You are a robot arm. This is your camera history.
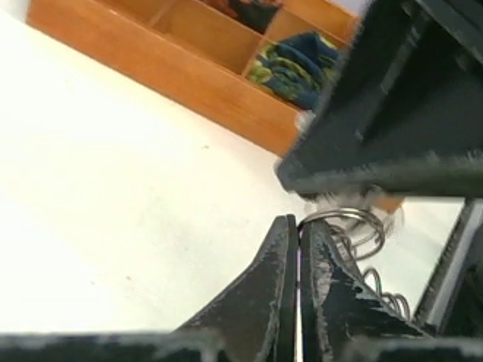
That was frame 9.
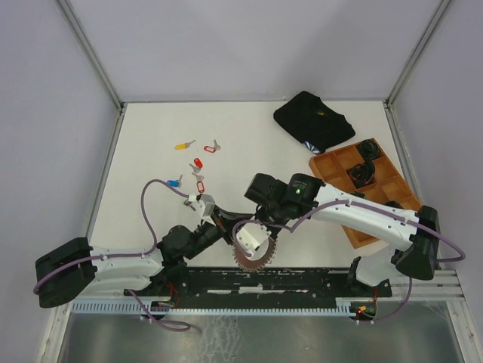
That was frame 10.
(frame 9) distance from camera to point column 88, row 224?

It's 36.0 cm away.

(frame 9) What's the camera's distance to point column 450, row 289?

I'd say 45.8 cm.

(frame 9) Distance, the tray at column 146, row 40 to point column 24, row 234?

My estimate is 18.6 cm.

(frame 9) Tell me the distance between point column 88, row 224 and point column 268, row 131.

17.5 cm or so.

